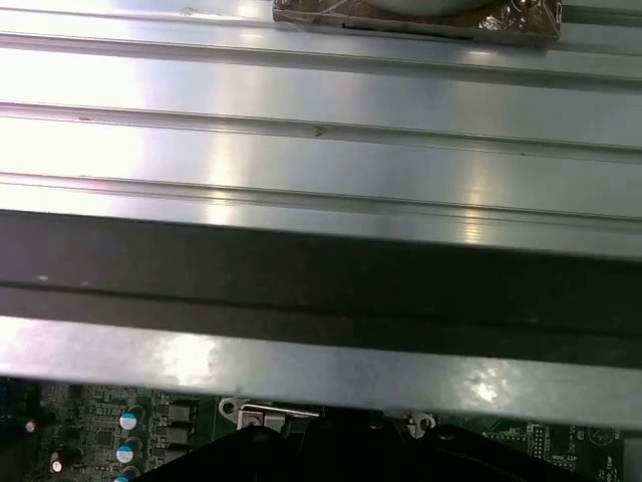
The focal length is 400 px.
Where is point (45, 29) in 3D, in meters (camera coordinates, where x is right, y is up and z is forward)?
(-0.156, 0.123, 0.225)

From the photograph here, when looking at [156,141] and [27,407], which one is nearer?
[27,407]

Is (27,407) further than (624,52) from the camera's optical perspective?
No

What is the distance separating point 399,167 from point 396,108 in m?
0.033

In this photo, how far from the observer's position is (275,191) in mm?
222

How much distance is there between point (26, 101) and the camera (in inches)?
8.71

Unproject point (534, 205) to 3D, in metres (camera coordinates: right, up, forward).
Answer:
(0.120, 0.022, 0.220)

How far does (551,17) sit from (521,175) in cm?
8.6

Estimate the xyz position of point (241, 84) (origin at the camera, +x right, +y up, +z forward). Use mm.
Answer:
(-44, 91, 225)

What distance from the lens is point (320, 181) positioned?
222mm

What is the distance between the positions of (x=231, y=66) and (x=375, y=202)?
0.369 feet

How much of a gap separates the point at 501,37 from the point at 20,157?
277 mm

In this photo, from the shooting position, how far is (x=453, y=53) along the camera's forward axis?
8.85 inches

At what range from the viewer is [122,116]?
0.734ft

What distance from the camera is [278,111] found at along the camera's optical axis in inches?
8.81

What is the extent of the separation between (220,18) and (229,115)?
59mm

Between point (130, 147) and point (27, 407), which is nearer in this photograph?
point (27, 407)

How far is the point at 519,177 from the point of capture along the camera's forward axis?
0.728ft

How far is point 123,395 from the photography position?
19.0cm

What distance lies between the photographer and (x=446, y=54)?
225mm

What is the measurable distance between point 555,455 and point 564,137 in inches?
6.55
